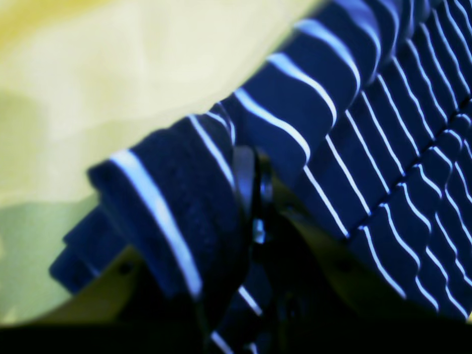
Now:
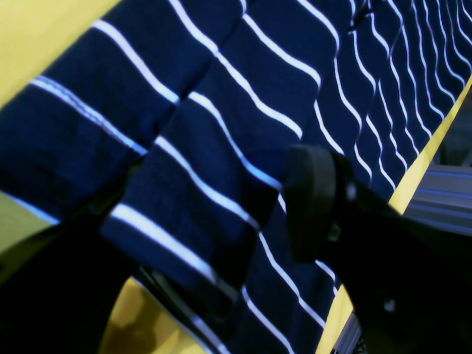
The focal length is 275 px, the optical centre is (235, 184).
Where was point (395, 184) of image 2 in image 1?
[468, 311]
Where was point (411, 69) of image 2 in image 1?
[466, 197]
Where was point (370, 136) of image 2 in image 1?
[432, 267]
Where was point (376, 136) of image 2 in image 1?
[439, 266]
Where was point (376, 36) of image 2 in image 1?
[425, 182]
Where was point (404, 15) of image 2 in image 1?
[450, 155]
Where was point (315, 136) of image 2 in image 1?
[377, 280]
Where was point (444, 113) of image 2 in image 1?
out of view
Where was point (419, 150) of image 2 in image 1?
out of view
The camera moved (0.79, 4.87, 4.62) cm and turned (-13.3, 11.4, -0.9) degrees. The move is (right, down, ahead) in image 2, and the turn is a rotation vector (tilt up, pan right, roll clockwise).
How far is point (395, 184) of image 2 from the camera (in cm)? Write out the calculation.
Match in image 1: (468, 311)
Lens distortion: small
Without the rotation = (468, 311) rotated by (13.3, -11.4, 0.9) degrees = (374, 232)
Shift in y = 232 - 184 = 48 px
Pixels from centre = 232 - 184 = 48 px
Depth = (focal length * move down - pixels from centre * move ahead) / shift = (275 * 4.87 - 48 * 4.62) / 48 = (1339.25 - 221.76) / 48 = 1117.49 / 48 = 23.3 cm
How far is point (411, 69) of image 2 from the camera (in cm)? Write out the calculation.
Match in image 1: (466, 197)
Lens distortion: small
Without the rotation = (466, 197) rotated by (13.3, -11.4, 0.9) degrees = (388, 138)
Shift in y = 138 - 69 = 69 px
Pixels from centre = 138 - 184 = -46 px
Depth = (focal length * move down - pixels from centre * move ahead) / shift = (275 * 4.87 - (-46) * 4.62) / 69 = (1339.25 - (-212.52)) / 69 = 1551.77 / 69 = 22.5 cm
